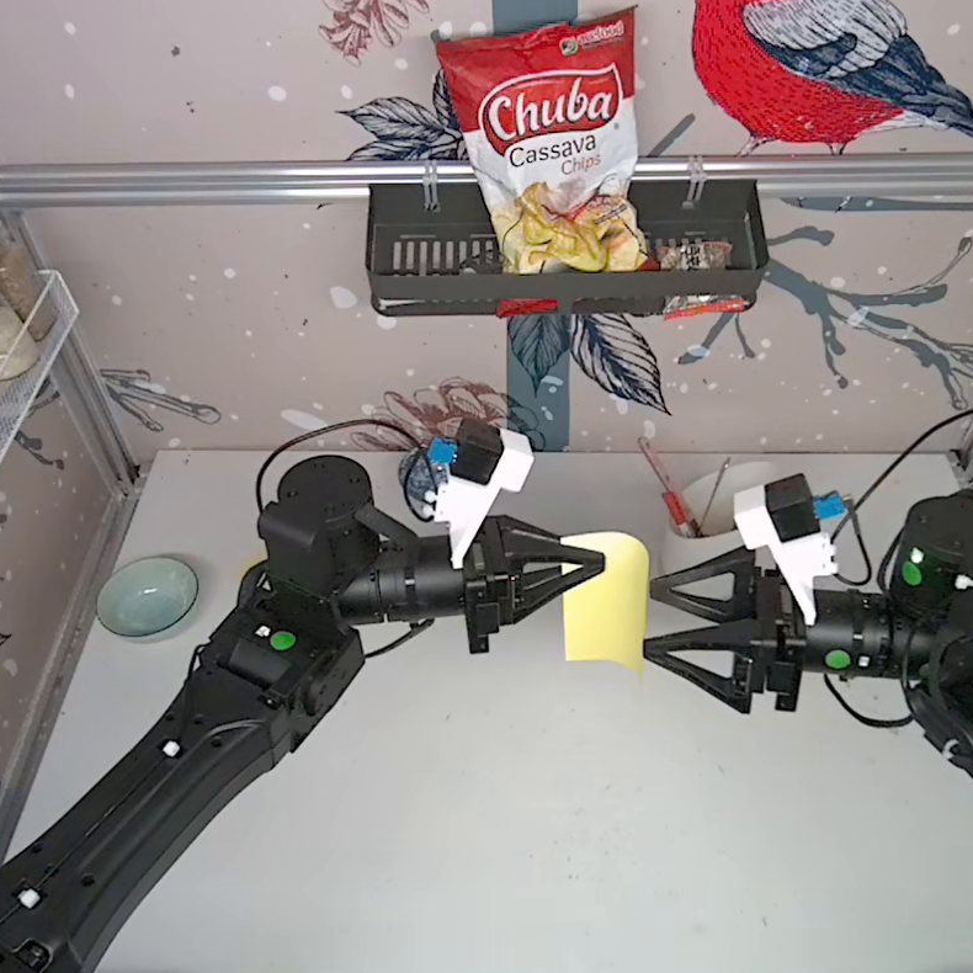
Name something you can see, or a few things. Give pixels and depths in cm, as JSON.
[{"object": "red Chuba chips bag", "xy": [545, 106], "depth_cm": 80.9}]
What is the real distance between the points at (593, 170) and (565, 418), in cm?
43.2
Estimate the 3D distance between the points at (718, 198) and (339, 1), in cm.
42.2
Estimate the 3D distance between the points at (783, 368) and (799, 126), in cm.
33.1
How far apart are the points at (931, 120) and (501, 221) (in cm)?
47.0
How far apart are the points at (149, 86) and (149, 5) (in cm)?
7.9
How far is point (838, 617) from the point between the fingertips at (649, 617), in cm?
12.5
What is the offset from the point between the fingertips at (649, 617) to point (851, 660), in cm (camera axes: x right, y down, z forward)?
12.4, 2.3, -5.0
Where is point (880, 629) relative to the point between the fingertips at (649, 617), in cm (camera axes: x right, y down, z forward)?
13.9, 0.3, -5.7
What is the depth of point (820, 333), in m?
1.165
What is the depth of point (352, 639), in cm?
57.1
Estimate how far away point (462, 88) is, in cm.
79.8
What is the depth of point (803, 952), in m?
0.857
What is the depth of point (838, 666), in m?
0.591
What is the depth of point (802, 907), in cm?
86.4
